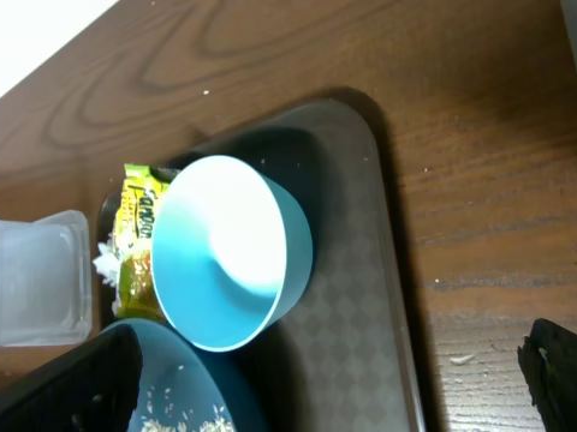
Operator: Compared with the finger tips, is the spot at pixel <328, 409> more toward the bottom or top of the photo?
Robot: The spot at pixel <328, 409> is nearer the bottom of the photo than the finger tips.
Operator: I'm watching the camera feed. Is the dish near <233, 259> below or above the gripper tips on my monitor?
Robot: In the shot, the dish near <233, 259> is above the gripper tips.
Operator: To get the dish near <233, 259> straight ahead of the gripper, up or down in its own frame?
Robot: Move the gripper down.
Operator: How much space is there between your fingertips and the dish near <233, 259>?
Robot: Distance is 20.7 centimeters.
